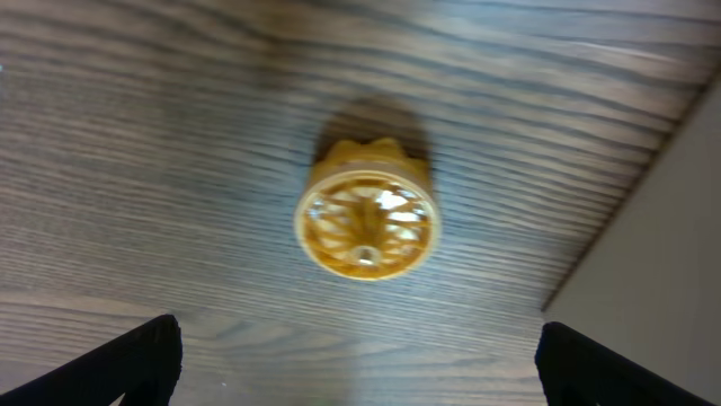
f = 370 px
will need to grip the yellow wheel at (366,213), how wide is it 4.7 centimeters
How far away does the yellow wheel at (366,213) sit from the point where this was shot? 12.4 centimeters
